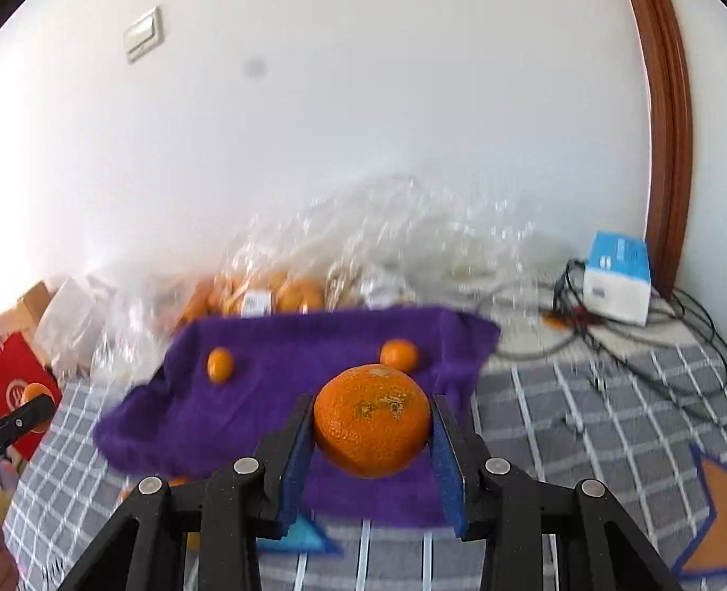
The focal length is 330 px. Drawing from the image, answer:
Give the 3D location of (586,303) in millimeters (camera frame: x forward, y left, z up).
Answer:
(328, -266, -5)

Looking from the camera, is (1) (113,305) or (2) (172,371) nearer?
(2) (172,371)

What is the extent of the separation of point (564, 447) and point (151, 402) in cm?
40.5

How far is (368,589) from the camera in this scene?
5.71 inches

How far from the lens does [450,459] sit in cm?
7.8

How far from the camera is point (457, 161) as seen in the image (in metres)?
0.415

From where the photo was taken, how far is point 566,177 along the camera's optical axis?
392 mm

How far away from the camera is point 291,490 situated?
0.069 metres

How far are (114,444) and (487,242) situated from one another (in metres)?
0.474

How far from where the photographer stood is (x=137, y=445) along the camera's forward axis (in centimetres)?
22.8

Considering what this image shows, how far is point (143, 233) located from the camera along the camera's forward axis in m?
0.536

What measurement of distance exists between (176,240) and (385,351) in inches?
18.16

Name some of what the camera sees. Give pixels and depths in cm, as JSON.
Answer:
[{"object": "purple towel", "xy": [286, 384], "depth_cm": 32.0}, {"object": "blue-and-white box", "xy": [619, 285], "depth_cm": 28.9}]

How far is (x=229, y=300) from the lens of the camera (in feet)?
1.509

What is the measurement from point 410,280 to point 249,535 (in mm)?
349

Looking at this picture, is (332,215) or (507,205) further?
(332,215)

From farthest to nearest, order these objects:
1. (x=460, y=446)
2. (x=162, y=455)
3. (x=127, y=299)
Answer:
(x=127, y=299), (x=162, y=455), (x=460, y=446)

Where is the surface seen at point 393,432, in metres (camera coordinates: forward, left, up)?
(0.092, -0.009, -0.041)
